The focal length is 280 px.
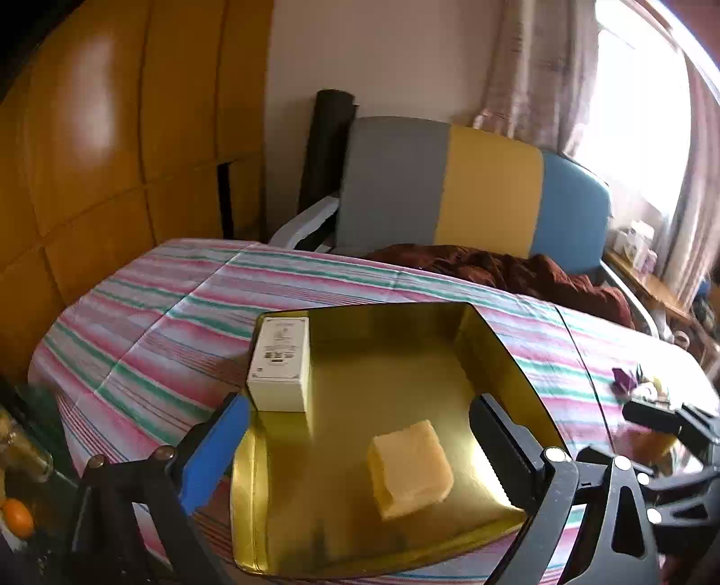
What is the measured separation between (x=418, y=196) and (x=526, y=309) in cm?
63.3

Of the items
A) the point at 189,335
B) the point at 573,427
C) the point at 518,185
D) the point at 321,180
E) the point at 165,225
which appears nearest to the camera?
the point at 573,427

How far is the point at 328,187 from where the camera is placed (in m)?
1.038

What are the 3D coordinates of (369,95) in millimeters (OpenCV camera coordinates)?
(49, -977, 946)

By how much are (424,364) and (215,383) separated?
0.252 meters

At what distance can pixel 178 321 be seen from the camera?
0.363 metres

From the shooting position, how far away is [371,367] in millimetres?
323

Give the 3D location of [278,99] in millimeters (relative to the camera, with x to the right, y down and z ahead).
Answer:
(-393, -1058, 1013)

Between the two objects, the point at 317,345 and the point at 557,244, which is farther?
the point at 557,244

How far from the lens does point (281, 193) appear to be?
1.318 meters

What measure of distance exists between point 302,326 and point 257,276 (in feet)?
0.763

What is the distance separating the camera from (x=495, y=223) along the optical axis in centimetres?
87.8

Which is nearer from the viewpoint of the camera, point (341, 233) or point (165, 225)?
point (165, 225)

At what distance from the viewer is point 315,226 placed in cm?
80.7

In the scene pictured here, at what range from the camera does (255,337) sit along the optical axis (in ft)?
0.921

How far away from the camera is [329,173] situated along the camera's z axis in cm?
101.4

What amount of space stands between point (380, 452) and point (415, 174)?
943 mm

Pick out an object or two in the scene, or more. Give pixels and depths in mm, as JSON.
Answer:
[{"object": "white box", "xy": [280, 363], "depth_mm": 253}, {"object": "brown blanket", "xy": [518, 270], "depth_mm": 774}, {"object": "gold tray", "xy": [396, 342], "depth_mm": 359}]
